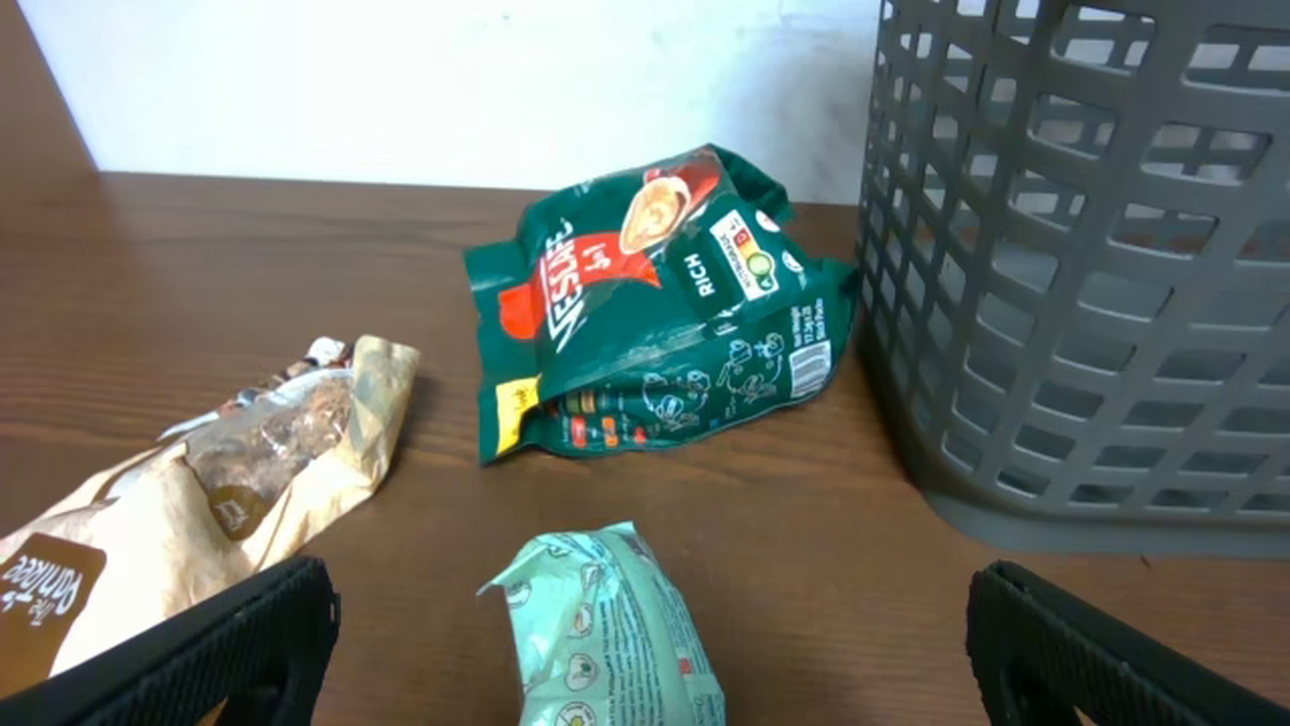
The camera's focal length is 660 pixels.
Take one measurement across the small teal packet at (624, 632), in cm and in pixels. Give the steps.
True size ≈ 6.0 cm
Opposite edges: (519, 664), (689, 613)
Apparent size = √((689 − 519)² + (664 − 613)²) = 177 px
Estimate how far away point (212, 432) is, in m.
0.302
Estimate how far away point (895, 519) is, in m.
0.311
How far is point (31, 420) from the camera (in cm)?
34.8
